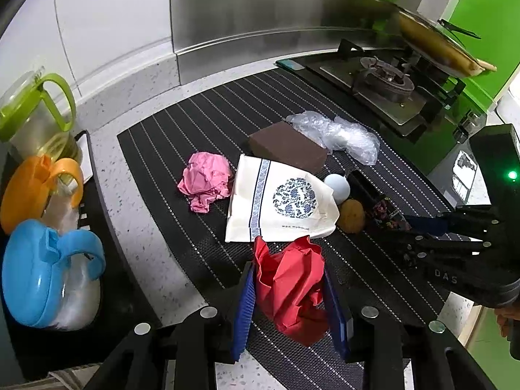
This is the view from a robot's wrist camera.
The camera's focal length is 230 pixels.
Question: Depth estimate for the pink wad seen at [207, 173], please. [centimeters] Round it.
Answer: 18 centimeters

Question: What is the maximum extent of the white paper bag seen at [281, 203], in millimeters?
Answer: 97 millimeters

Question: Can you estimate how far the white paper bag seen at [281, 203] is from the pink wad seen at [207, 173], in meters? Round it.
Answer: 0.07 meters

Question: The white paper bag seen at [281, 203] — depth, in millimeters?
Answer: 204 millimeters

